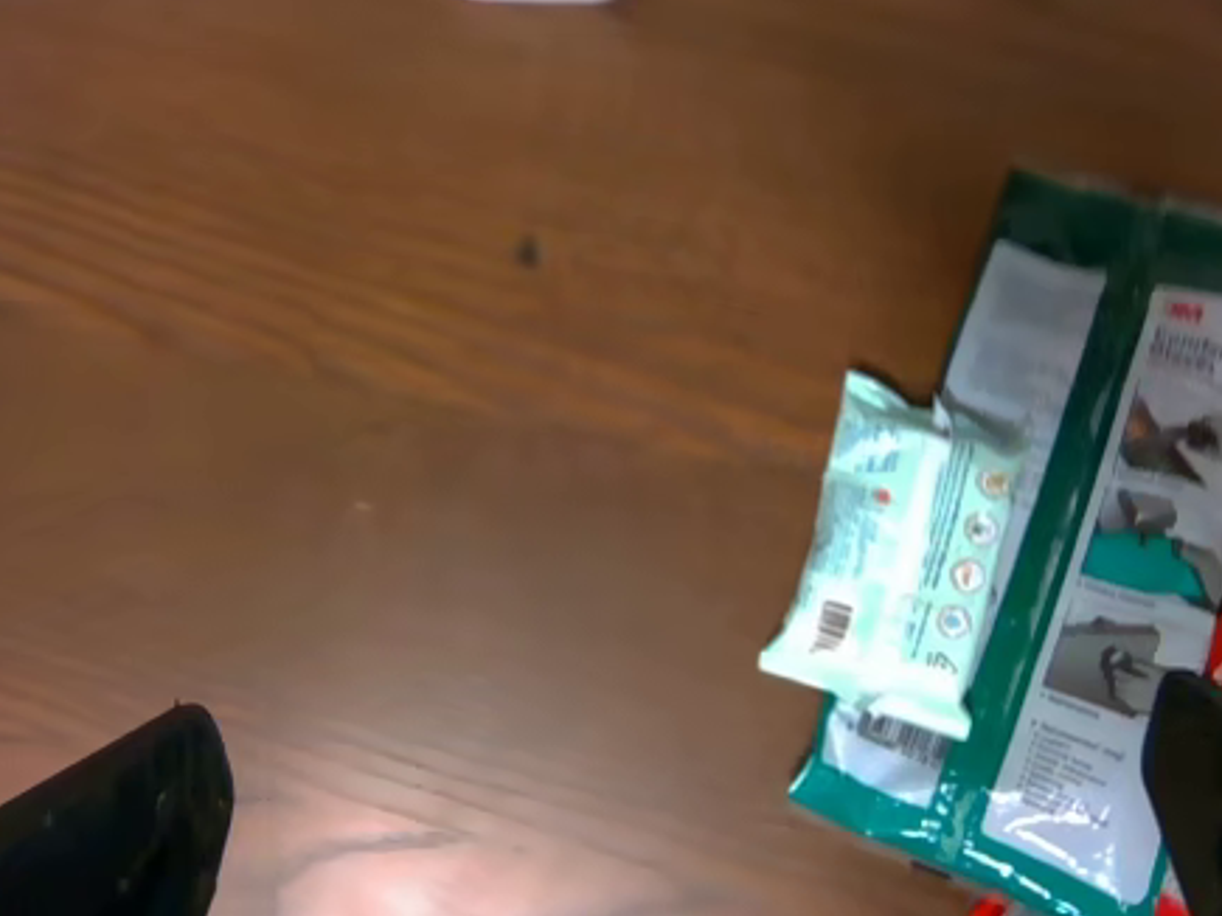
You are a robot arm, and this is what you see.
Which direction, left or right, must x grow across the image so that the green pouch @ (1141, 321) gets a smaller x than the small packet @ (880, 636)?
Left.
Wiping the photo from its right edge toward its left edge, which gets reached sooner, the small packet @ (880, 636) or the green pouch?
The green pouch.
